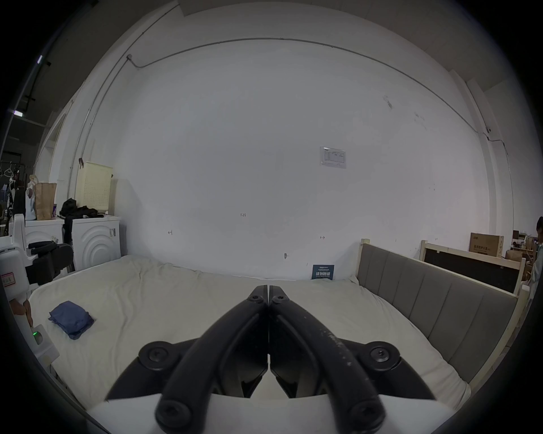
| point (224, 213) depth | 118.1 cm |
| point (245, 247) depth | 118.0 cm |
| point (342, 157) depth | 116.5 cm |
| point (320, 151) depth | 116.7 cm |
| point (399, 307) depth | 54.1 cm |
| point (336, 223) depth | 117.3 cm |
